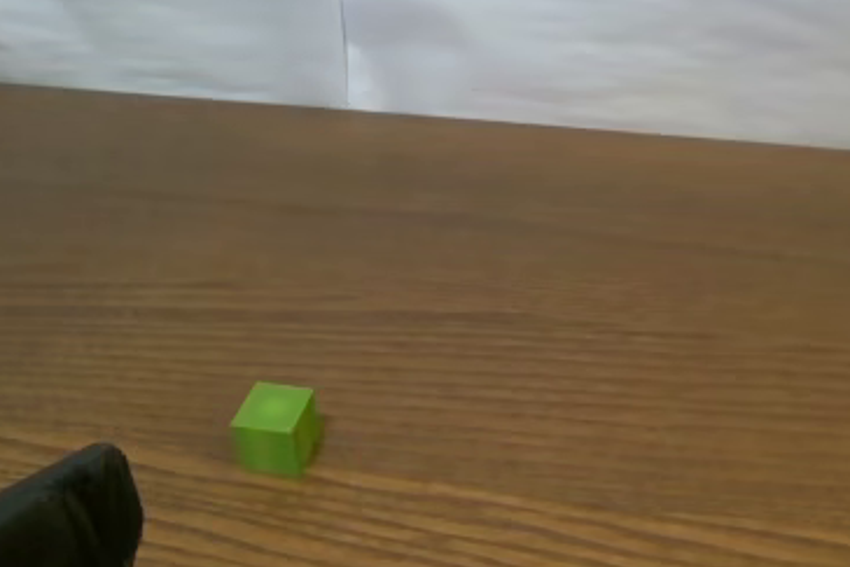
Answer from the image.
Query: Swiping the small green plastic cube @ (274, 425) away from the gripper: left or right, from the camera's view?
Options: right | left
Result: left
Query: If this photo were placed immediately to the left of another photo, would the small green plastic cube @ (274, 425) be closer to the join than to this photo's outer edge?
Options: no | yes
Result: no
